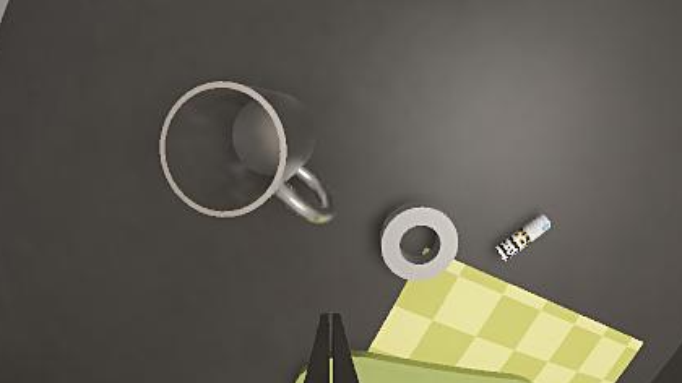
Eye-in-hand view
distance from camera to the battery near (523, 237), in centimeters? 28.5 cm
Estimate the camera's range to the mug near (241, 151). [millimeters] 294 mm
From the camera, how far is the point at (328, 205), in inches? 9.3 in
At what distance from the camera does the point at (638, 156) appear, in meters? 0.277 m
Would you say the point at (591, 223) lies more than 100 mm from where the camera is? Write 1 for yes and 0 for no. 1
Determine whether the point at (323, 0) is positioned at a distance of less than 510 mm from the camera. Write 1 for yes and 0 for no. 1
